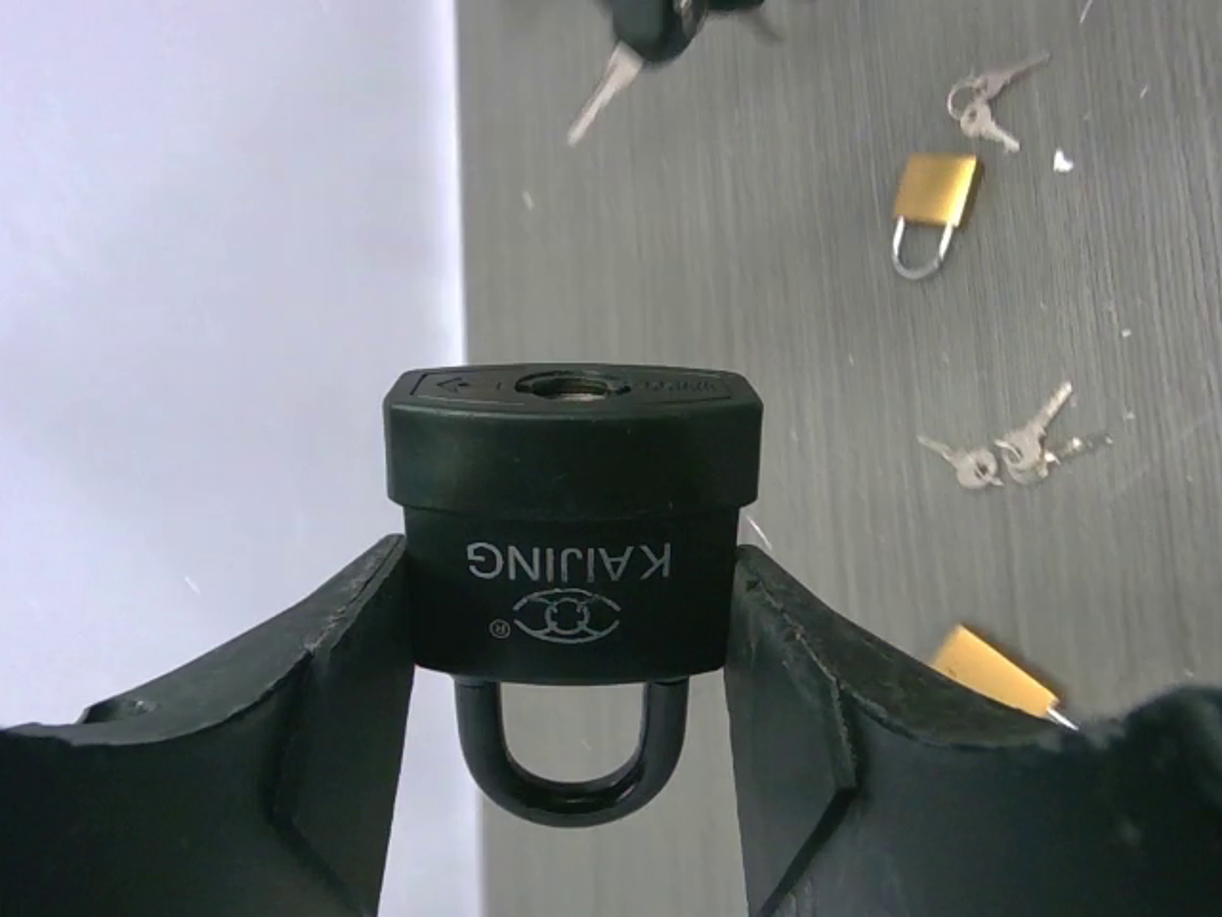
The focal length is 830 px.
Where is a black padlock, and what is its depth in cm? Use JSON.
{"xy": [571, 469], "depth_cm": 11.7}
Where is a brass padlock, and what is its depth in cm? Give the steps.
Position in the image: (942, 176)
Endpoints: (902, 276), (949, 155)
Apparent span = √((949 - 902)² + (276 - 155)²) = 130 px
Physical span ≈ 5.9 cm
Distance = focal length · physical span / apparent span = 830 · 5.9 / 130 = 37.7 cm
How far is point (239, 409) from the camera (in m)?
0.65
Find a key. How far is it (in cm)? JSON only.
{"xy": [976, 463], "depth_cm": 38.4}
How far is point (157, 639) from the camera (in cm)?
60.1
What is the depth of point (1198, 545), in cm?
31.9
